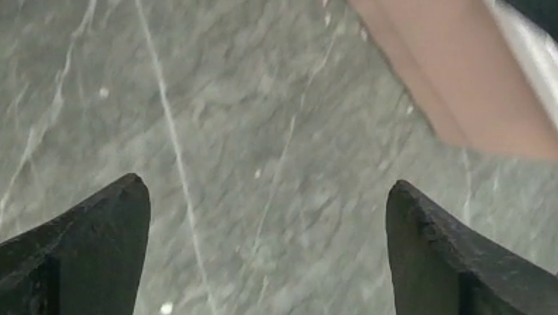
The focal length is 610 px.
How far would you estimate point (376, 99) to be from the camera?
43.5 centimetres

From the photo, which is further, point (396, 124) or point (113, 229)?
point (396, 124)

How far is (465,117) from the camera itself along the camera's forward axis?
40.0 cm

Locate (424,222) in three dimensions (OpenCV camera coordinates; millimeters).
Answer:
(26, 12, 110)

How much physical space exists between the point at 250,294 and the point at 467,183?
0.656 ft

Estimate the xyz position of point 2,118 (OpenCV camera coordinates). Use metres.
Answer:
(-0.144, -0.020, 0.319)

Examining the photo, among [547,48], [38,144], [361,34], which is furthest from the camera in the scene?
[361,34]

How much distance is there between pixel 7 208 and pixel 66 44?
0.305ft

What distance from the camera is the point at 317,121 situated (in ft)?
1.35

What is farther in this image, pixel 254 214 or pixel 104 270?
pixel 254 214

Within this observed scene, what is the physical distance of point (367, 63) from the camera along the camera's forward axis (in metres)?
0.43

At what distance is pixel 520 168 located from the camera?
509 millimetres

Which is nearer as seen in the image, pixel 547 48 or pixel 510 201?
pixel 547 48

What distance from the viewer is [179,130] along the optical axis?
0.36 metres

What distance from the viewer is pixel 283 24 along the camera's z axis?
15.65 inches

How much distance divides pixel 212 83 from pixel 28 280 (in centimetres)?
29.7

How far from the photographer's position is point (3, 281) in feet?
0.27

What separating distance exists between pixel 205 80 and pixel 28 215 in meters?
0.13

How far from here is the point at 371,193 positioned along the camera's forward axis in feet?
1.42

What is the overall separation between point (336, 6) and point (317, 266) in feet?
0.59

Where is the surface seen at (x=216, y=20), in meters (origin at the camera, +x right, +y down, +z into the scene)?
(-0.039, -0.086, 0.375)

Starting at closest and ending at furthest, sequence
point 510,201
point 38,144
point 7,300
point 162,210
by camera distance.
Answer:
1. point 7,300
2. point 38,144
3. point 162,210
4. point 510,201

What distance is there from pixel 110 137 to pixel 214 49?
83 mm
